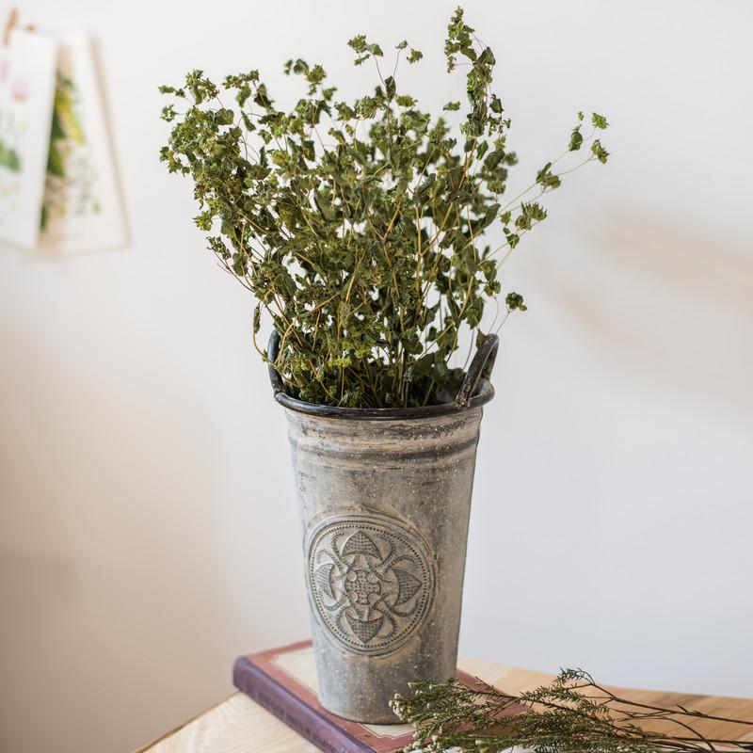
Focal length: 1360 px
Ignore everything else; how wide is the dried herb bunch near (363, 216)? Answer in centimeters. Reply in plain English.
31.6 cm or so.
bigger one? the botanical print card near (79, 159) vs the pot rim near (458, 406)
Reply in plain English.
I'd go with the botanical print card.
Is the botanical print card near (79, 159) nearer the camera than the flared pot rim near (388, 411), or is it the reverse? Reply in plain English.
The flared pot rim is nearer the lens.
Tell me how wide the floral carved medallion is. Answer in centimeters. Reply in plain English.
About 9.9 cm, judging by the image.
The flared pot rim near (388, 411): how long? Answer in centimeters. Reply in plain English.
About 16.2 cm.
